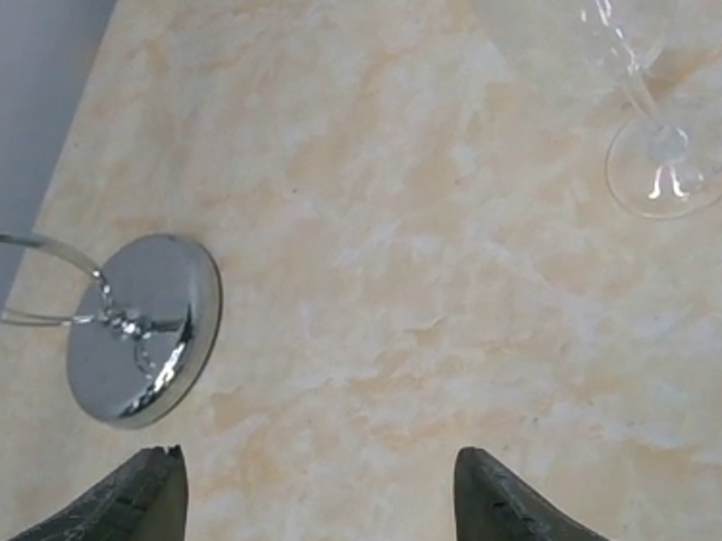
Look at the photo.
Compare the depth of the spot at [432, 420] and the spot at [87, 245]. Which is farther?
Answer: the spot at [87, 245]
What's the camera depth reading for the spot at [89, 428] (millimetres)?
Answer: 608 millimetres
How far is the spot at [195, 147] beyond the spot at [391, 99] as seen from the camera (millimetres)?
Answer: 111 millimetres
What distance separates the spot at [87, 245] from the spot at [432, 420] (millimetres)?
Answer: 392 millimetres
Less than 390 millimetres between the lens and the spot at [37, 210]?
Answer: no
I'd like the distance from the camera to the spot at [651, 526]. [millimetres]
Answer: 353 millimetres
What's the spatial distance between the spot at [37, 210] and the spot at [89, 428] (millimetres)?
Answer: 321 millimetres
